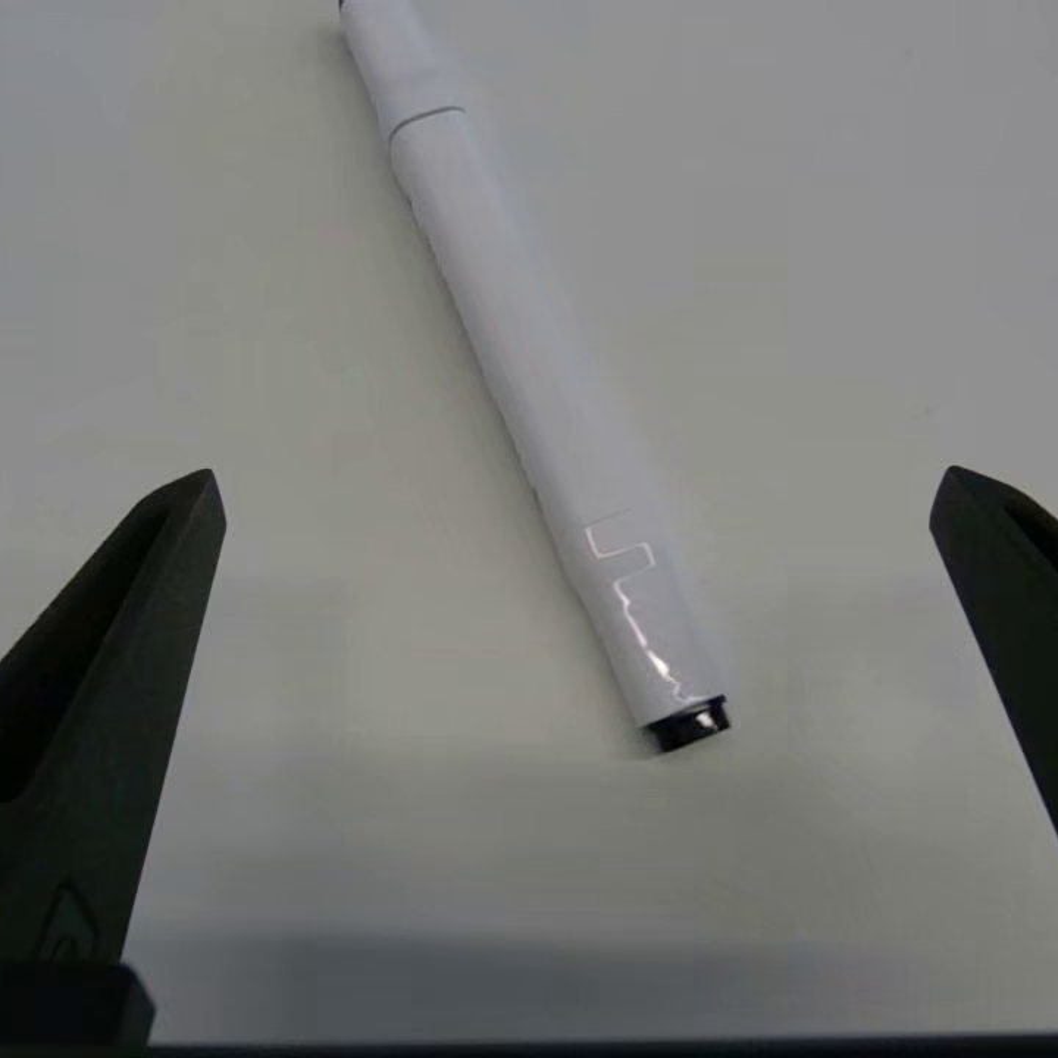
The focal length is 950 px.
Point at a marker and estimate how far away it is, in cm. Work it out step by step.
Pixel: (581, 453)
Edges: (489, 385), (580, 345)
Size in the image = sqrt((580 - 489)^2 + (385 - 345)^2) = 99 px
Physical size ≈ 1.8 cm
Depth = focal length * physical size / size in the image = 950 * 1.8 / 99 = 17.3 cm
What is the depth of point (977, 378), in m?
0.181
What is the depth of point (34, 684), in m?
0.085
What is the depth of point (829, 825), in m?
0.155
